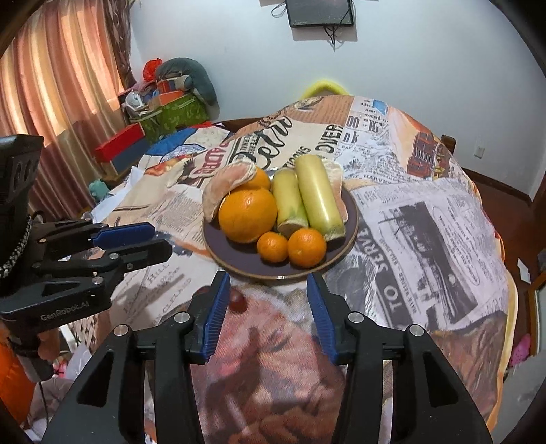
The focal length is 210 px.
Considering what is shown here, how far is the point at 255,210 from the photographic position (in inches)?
8.26

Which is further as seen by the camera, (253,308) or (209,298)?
(253,308)

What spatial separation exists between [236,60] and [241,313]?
165.6 centimetres

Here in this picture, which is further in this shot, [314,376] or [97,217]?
[97,217]

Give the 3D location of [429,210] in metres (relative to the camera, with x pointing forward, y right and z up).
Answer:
(0.236, 0.233, 0.023)

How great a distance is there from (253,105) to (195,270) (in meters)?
1.57

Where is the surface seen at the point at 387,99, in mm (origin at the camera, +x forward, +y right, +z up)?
(1034, 794, 834)

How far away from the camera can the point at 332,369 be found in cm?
13.3

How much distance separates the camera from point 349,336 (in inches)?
2.75

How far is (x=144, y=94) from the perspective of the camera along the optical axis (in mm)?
1327

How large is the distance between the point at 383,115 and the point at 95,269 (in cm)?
66.1

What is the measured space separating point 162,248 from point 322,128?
0.46 metres

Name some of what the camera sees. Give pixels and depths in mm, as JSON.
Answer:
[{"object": "small dark red fruit", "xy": [238, 302], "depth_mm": 191}, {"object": "peeled pomelo segment", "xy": [222, 188], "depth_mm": 232}, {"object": "cloth-covered table", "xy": [427, 222], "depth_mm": 223}, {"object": "dark round plate", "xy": [239, 258], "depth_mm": 226}]

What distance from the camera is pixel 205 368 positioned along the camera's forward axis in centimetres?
14.1

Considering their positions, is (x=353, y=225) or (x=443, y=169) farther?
(x=443, y=169)

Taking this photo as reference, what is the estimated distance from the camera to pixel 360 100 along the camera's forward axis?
20.49 inches

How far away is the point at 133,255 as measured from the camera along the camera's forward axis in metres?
0.12

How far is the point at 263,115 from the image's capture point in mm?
1488
